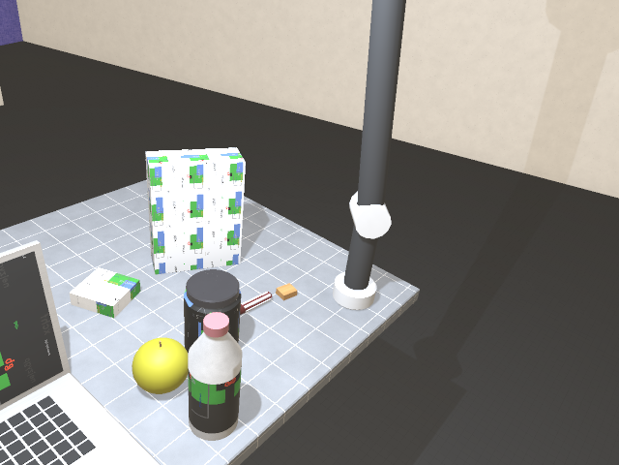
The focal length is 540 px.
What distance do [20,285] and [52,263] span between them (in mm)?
335

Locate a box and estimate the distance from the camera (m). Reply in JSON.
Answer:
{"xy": [194, 208], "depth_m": 0.938}

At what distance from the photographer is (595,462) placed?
162.2 cm

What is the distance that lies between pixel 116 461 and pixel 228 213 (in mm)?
448

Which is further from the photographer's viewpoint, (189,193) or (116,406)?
(189,193)

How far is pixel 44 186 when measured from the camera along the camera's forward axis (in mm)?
2624

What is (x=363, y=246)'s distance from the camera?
0.90 m

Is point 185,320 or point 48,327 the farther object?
point 185,320

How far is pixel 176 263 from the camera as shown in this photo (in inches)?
38.80

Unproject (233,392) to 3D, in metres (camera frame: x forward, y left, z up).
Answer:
(0.678, 0.095, -0.201)

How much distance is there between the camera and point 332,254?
1102 mm

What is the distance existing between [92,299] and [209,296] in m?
0.24

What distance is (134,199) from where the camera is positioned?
3.930 feet

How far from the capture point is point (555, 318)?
2.20 meters

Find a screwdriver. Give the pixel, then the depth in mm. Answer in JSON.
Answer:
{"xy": [255, 302], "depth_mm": 926}

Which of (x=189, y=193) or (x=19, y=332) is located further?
(x=189, y=193)

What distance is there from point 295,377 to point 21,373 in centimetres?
36.9

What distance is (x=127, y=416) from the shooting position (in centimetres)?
72.6

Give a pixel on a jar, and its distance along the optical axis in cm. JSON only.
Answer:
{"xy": [208, 299], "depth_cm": 75.5}

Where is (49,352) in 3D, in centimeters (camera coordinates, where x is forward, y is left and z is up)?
(72.6, 34.6, -15.9)
